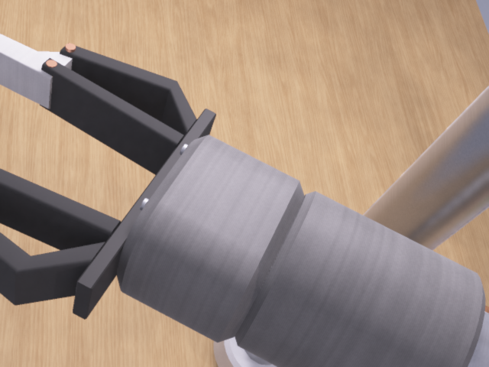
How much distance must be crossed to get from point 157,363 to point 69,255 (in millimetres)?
393

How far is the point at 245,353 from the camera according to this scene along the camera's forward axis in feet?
1.944

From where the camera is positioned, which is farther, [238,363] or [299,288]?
[238,363]

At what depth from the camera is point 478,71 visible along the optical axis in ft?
3.378

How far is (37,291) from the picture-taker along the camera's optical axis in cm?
22.8

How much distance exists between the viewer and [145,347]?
1.948ft

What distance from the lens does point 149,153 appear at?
0.282 meters

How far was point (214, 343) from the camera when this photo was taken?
2.022 ft

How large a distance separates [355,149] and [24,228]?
629mm

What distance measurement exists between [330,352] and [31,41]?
59.1cm

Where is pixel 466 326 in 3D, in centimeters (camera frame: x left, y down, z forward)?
(-7.8, 5.0, 22.5)

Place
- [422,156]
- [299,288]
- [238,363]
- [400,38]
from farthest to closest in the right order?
1. [400,38]
2. [238,363]
3. [422,156]
4. [299,288]

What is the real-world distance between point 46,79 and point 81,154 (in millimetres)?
394

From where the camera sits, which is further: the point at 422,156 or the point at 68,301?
the point at 68,301

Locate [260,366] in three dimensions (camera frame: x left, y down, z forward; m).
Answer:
(-0.015, 0.169, 0.592)

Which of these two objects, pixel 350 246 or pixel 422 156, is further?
pixel 422 156

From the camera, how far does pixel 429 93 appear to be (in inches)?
37.39

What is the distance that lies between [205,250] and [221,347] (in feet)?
1.290

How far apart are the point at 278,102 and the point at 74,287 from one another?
60.8 centimetres

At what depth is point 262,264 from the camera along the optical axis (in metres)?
0.230

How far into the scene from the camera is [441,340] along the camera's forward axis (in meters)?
0.223

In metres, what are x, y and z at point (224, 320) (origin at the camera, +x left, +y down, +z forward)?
(0.007, 0.049, 0.231)

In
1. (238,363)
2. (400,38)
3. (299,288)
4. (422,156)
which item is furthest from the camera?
(400,38)
